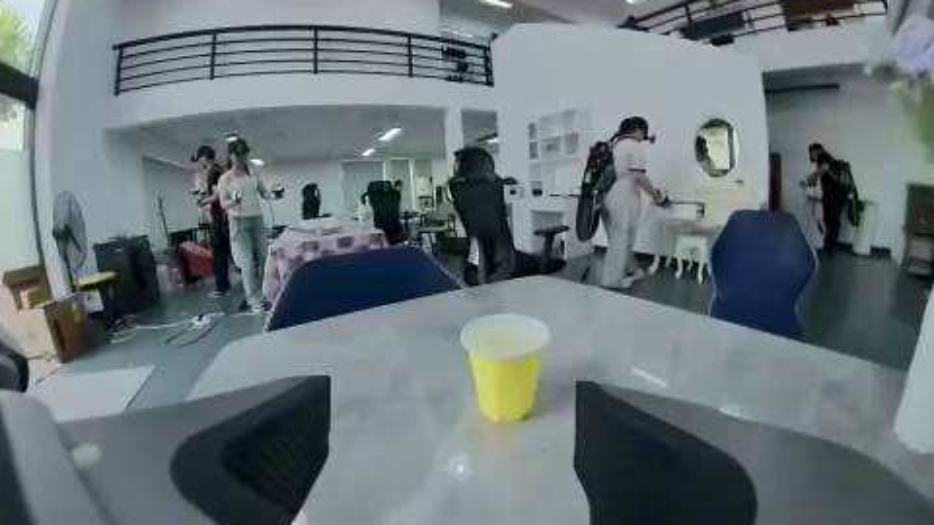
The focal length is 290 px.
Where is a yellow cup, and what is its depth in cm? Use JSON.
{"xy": [501, 345], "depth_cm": 24.1}
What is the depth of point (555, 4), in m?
5.14
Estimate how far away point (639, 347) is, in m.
0.32
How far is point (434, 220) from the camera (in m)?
4.33
